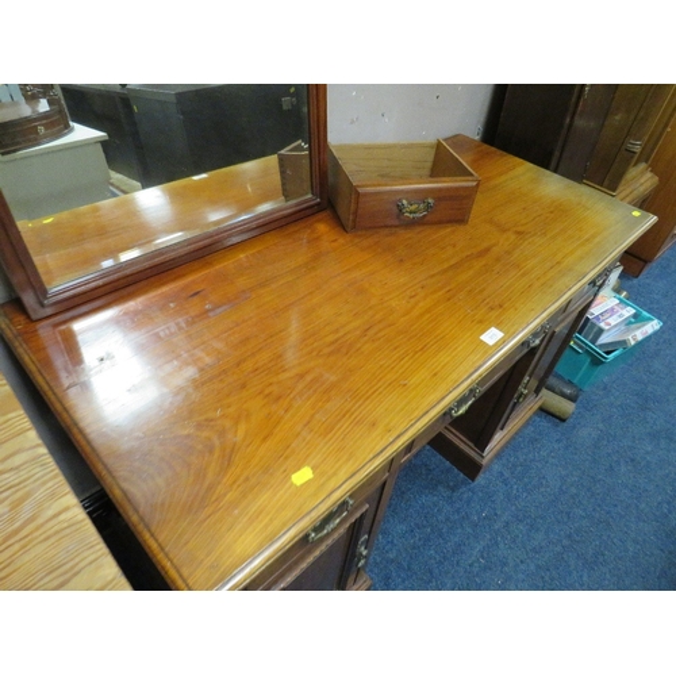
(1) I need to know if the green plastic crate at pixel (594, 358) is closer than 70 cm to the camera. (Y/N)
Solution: N.
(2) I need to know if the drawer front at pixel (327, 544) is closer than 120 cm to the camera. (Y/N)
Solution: Y.
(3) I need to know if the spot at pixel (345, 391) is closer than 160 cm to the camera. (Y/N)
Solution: Y.
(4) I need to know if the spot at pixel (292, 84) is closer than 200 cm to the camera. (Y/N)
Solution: Y.
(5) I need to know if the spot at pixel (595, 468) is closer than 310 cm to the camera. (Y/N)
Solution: Y.
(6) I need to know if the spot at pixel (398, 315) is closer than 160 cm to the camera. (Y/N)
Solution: Y.
